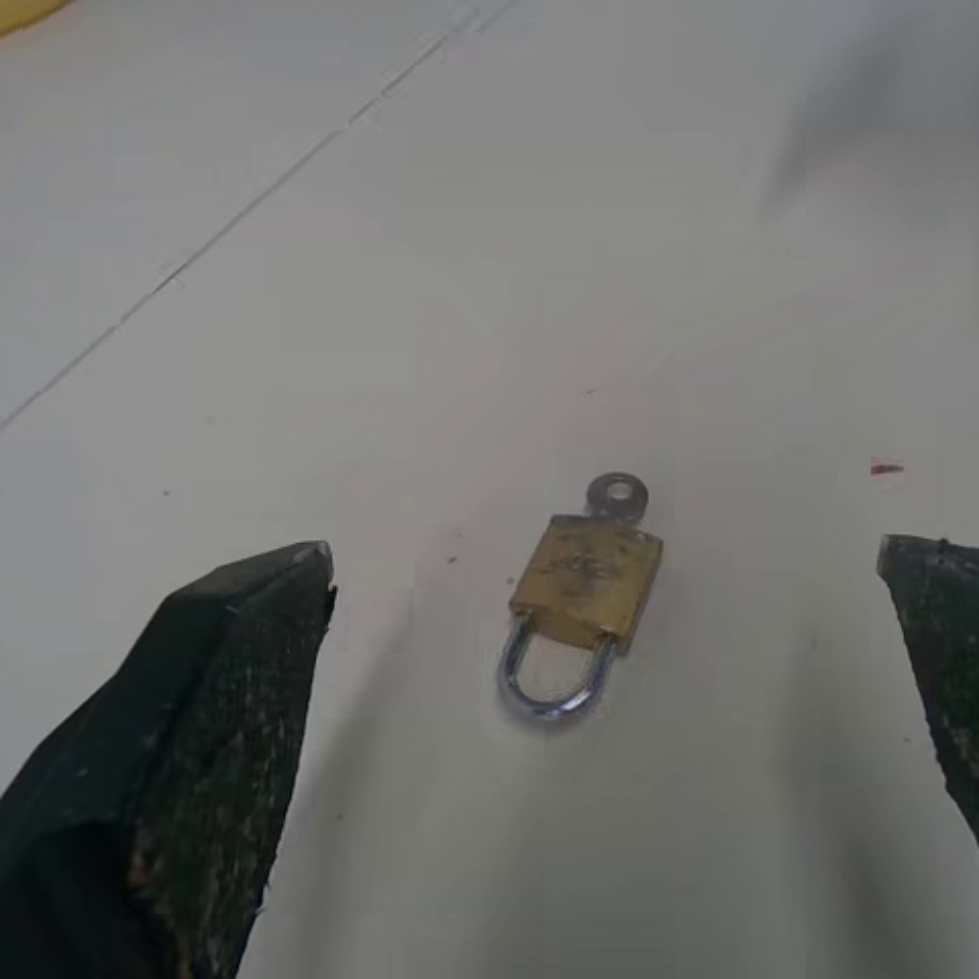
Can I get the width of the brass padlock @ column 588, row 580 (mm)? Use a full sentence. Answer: The width across the brass padlock @ column 588, row 580 works out to 23 millimeters.
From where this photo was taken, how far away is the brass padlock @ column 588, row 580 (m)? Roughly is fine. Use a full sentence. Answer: Seen from the camera, the brass padlock @ column 588, row 580 lies at a depth of 0.15 meters.
